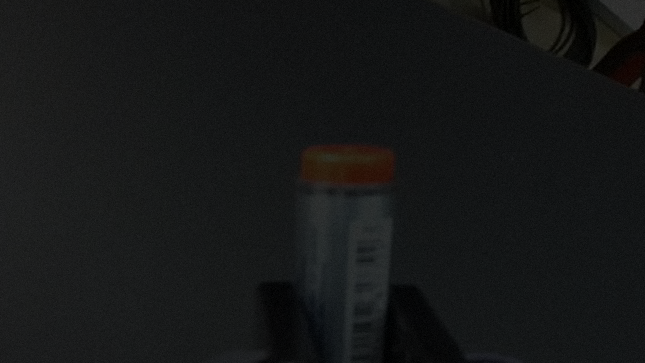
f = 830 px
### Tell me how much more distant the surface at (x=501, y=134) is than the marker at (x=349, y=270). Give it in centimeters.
22.3 cm.

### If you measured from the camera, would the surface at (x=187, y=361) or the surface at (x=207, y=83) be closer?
The surface at (x=187, y=361).

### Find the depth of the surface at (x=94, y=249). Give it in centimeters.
32.6 cm.

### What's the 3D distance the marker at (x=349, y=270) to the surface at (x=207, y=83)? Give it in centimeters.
22.4 cm.

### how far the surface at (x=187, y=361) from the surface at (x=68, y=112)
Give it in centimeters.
12.0 cm.

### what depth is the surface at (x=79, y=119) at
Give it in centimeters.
34.9 cm.

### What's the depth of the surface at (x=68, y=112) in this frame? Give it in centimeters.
35.0 cm.

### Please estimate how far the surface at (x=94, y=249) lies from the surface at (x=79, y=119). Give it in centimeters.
6.0 cm.

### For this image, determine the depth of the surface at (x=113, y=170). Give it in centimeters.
34.2 cm.

